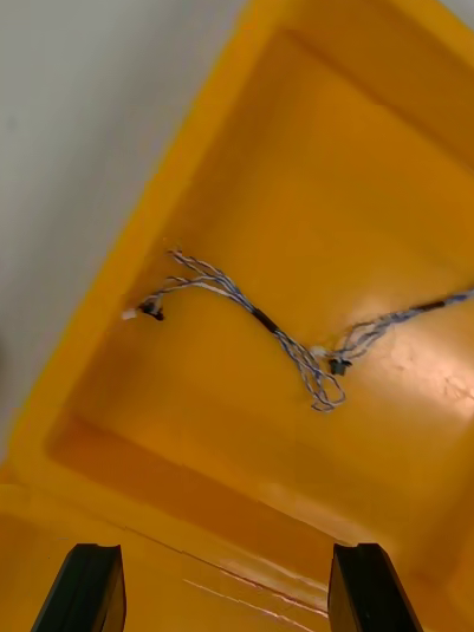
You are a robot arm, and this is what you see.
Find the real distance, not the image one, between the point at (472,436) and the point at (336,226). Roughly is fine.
roughly 19 centimeters
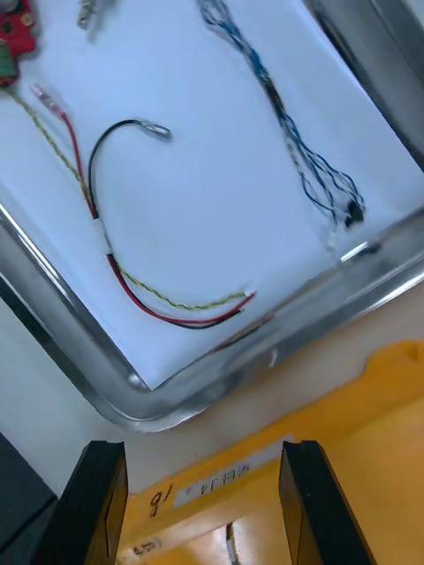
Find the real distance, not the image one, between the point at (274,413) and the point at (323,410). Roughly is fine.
roughly 4 centimeters
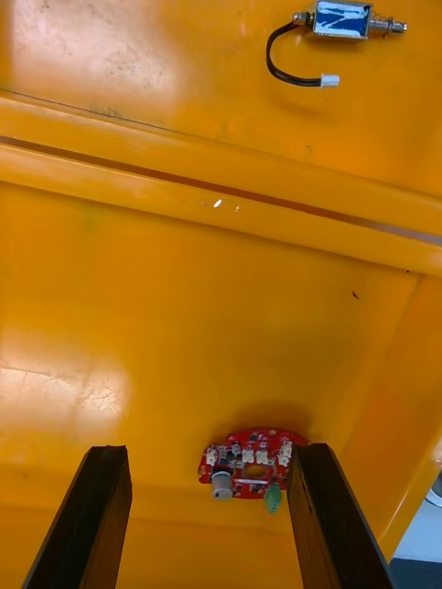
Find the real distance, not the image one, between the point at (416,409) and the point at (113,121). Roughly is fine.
roughly 24 centimeters
